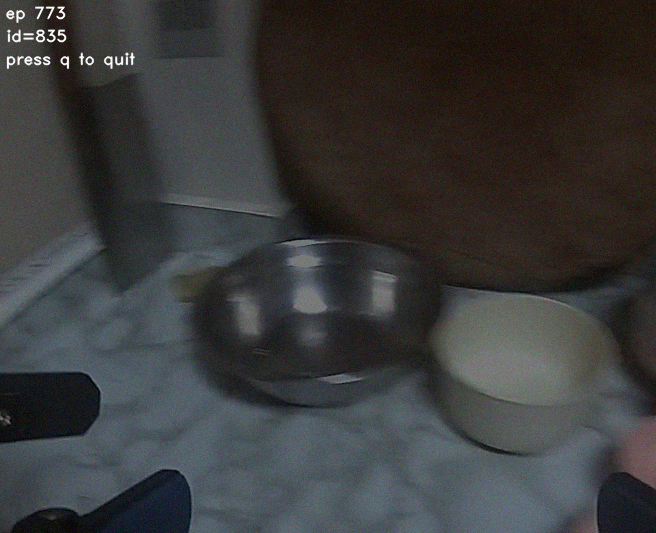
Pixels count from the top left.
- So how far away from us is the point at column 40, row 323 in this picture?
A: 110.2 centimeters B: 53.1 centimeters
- B
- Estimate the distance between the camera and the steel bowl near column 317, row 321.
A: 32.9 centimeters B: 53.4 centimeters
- B
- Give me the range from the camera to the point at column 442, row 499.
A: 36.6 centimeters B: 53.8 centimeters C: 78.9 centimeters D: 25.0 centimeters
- A
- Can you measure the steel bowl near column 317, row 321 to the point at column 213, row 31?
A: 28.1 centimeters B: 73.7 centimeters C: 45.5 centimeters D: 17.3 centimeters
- A
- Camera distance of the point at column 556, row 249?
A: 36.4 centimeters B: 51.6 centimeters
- B
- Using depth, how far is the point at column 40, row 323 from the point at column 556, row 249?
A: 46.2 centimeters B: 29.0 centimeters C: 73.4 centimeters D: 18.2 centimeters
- A
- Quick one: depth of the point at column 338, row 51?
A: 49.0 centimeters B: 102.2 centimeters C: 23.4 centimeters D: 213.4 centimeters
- A
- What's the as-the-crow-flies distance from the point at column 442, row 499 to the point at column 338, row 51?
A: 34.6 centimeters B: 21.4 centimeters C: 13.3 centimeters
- A
